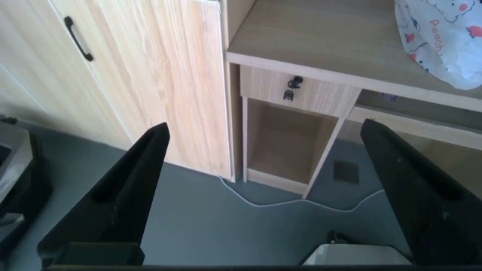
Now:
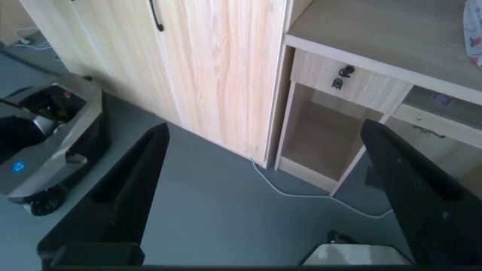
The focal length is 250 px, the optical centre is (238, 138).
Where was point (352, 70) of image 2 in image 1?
[301, 80]
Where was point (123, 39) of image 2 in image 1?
[51, 72]
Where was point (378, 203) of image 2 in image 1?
[350, 196]
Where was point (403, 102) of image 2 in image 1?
[355, 105]
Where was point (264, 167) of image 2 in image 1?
[233, 181]
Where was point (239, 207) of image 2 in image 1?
[213, 229]
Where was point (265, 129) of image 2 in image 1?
[225, 146]
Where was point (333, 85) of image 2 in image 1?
[284, 97]
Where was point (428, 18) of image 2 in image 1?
[365, 16]
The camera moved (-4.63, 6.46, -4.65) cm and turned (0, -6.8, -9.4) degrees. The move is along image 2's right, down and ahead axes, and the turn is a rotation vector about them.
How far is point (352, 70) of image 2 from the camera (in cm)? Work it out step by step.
Same point in image 1: (301, 80)
Lens distortion: small
Without the rotation = (301, 80) rotated by (0, 6.8, 9.4) degrees = (343, 92)
Parallax in y = 92 − 70 = 22 px
Pixels from centre = 92 − 138 = -46 px
Depth = (focal length × move down − pixels from centre × move ahead) ÷ parallax = (250 × 6.46 − (-46) × (-4.65)) ÷ 22 = (1615 − 213.9) ÷ 22 = 1401.1 ÷ 22 = 63.7 cm
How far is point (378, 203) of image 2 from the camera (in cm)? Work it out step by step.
Same point in image 1: (350, 196)
Lens distortion: small
Without the rotation = (350, 196) rotated by (0, 6.8, 9.4) degrees = (376, 221)
Parallax in y = 221 − 203 = 18 px
Pixels from centre = 221 − 138 = 83 px
Depth = (focal length × move down − pixels from centre × move ahead) ÷ parallax = (250 × 6.46 − 83 × (-4.65)) ÷ 18 = (1615 − (-385.95)) ÷ 18 = 2000.95 ÷ 18 = 111.2 cm
